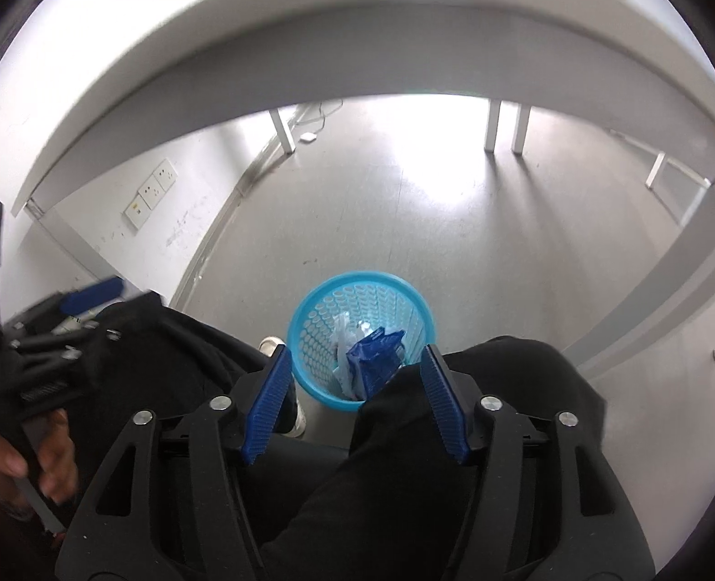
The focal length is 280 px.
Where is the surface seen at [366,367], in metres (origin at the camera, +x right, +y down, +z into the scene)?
(0.017, 0.144, 0.512)

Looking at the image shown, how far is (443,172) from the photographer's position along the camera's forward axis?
1.05 m

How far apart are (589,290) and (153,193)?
1.45m

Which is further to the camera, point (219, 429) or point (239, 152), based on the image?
point (239, 152)

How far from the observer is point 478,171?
1.03 m

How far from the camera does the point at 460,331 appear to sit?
708 millimetres

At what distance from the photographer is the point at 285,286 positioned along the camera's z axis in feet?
2.88

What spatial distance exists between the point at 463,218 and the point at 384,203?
11.63 inches

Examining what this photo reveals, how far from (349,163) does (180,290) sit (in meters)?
0.89

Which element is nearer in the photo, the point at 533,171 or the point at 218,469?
the point at 218,469

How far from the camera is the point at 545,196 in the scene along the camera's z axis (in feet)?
2.97

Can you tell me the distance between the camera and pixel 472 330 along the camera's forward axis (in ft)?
2.31

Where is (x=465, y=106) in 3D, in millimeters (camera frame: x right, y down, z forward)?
(679, -1144, 1375)

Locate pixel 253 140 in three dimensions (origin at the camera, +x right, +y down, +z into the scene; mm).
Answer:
(-517, -739, 1172)

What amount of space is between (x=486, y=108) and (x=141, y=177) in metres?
1.84

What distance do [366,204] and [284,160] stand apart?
0.59m

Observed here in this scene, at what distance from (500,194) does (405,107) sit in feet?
3.05

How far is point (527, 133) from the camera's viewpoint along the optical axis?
1.16 m

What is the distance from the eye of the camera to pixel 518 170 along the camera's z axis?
39.44 inches

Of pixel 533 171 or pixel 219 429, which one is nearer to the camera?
pixel 219 429

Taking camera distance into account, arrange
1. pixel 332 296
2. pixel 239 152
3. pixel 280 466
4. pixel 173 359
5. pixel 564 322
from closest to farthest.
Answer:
pixel 280 466 → pixel 173 359 → pixel 332 296 → pixel 564 322 → pixel 239 152

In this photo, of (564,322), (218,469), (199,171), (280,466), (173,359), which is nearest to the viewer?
(218,469)

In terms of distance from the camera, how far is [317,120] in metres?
1.50
